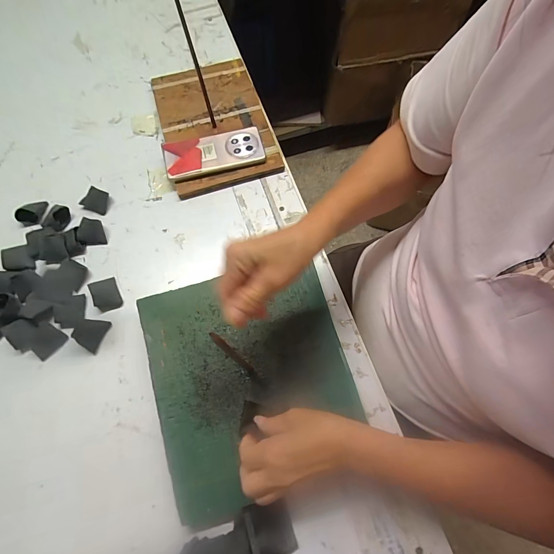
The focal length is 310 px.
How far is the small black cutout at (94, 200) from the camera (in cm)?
49.2
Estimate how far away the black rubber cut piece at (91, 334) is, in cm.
42.0
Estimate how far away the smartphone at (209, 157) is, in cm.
50.9
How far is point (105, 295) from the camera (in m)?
0.432
